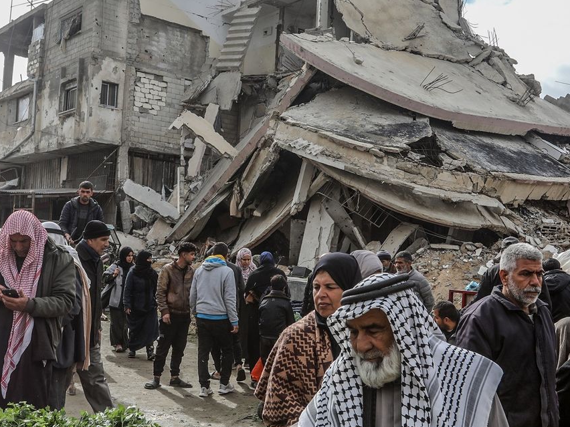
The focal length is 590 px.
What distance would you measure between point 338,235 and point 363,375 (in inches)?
446

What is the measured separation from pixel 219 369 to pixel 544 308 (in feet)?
16.5

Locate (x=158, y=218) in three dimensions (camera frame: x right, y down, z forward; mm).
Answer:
(-3972, 167, 18285)

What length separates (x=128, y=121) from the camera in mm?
21286

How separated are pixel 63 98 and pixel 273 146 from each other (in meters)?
11.6

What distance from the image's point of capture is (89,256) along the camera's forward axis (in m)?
5.38

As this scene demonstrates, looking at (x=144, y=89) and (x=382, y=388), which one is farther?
(x=144, y=89)

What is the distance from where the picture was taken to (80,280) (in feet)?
13.8

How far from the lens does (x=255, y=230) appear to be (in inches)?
581

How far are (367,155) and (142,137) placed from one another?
39.5 ft

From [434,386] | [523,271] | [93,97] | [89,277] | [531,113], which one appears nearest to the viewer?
[434,386]

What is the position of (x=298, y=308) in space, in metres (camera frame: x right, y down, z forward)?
(0.20, 1.44, 8.95)

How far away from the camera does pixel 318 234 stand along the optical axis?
42.7 ft

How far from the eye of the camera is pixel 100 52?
20.6 metres

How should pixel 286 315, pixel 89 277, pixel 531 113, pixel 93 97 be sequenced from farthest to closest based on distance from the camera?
pixel 93 97
pixel 531 113
pixel 286 315
pixel 89 277

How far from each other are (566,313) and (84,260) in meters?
4.05

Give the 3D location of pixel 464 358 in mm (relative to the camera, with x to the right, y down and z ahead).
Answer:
(570, 461, 1893)

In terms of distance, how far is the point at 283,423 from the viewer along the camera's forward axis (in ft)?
8.74

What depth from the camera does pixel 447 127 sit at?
14.0 metres

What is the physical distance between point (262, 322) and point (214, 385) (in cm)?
146

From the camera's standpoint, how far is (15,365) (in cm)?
363

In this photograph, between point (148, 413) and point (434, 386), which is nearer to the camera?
point (434, 386)

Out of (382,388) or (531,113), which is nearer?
(382,388)
